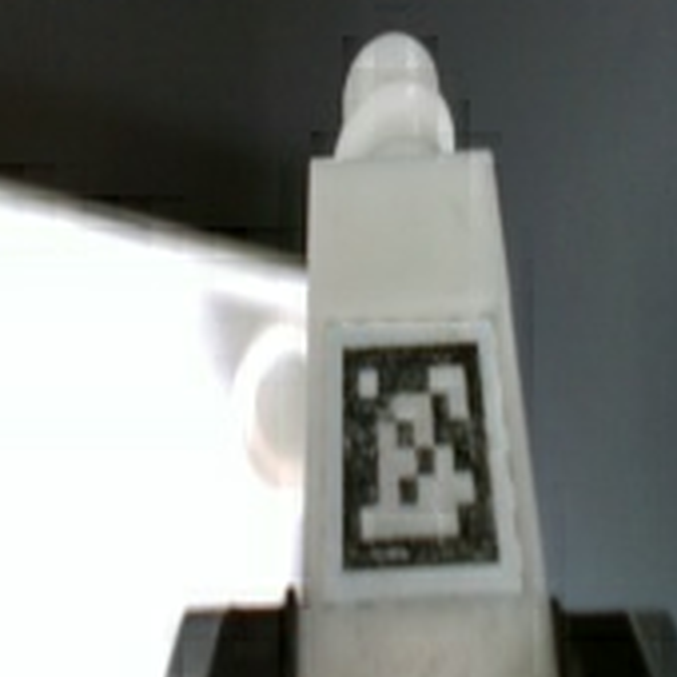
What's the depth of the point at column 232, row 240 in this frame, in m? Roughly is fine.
0.21 metres
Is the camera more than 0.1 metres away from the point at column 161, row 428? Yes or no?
yes
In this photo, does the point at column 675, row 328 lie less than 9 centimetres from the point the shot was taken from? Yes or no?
no
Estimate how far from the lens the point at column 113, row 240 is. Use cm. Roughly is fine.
21 centimetres
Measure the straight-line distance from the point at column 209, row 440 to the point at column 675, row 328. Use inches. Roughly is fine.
6 inches
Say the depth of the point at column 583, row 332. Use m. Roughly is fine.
0.21 metres
